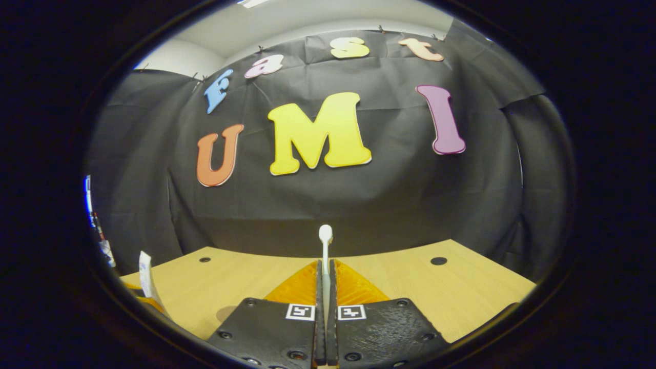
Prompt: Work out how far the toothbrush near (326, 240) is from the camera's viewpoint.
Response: Roughly 16.4 cm.

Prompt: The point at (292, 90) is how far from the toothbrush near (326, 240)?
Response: Roughly 67.1 cm.

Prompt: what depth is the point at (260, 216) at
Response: Roughly 54.9 cm.

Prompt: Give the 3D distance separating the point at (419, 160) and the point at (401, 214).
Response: Roughly 21.4 cm.

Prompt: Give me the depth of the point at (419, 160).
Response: Roughly 46.9 cm.

